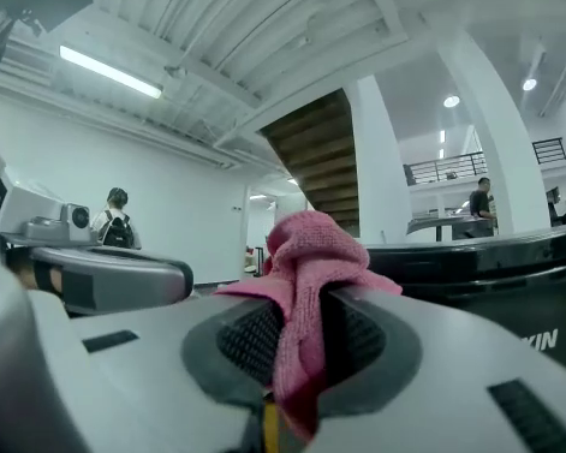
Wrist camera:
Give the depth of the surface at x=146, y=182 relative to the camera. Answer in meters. 2.40 meters
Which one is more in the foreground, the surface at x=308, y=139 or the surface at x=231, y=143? the surface at x=308, y=139
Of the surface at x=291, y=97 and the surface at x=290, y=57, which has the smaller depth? the surface at x=290, y=57
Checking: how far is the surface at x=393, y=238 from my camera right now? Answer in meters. 1.37 meters
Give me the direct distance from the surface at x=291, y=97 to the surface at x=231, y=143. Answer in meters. 1.46 meters
